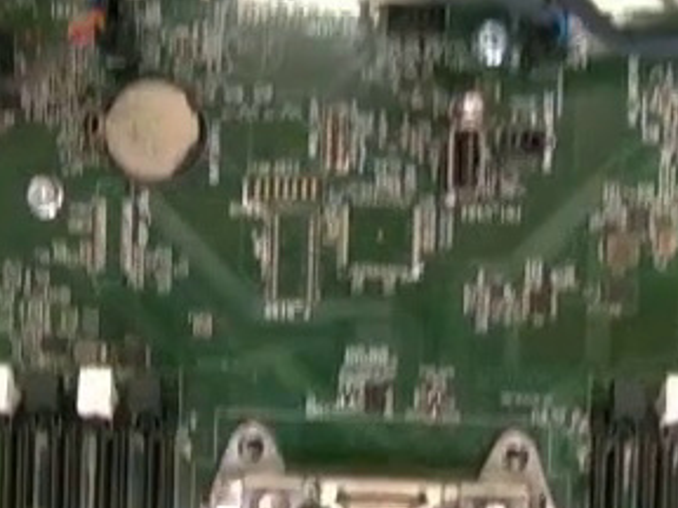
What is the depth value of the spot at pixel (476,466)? Looks like 196 mm.
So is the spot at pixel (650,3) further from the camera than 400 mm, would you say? no
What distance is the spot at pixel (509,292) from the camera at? Maybe 198 mm.
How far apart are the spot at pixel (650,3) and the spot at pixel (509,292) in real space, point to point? approx 75 mm
